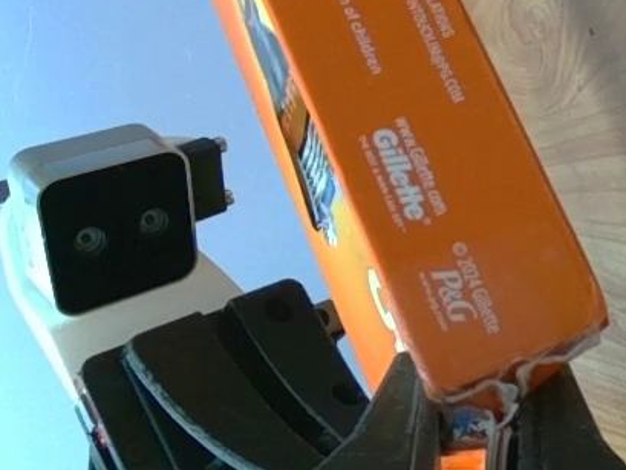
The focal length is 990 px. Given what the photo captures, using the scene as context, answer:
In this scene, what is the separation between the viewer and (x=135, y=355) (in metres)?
0.25

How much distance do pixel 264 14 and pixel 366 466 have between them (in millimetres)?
69

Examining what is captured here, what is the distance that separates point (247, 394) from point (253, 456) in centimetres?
2.0

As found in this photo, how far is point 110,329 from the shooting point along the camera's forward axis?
0.28 meters

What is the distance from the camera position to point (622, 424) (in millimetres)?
315

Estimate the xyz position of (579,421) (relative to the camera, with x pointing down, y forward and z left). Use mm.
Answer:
(21, 106, -30)

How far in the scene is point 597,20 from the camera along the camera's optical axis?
0.24 meters

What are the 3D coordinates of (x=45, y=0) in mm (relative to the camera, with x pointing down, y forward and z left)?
(-190, 853, 211)

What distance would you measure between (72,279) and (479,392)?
18.1 cm

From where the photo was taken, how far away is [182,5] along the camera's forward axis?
0.86 meters

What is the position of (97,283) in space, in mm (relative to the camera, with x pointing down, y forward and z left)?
(13, 279, 56)

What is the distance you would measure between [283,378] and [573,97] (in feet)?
0.37

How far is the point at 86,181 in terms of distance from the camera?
0.870 feet

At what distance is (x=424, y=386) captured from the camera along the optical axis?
0.382 feet

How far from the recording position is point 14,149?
0.85 meters

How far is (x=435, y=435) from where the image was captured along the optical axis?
0.11 meters
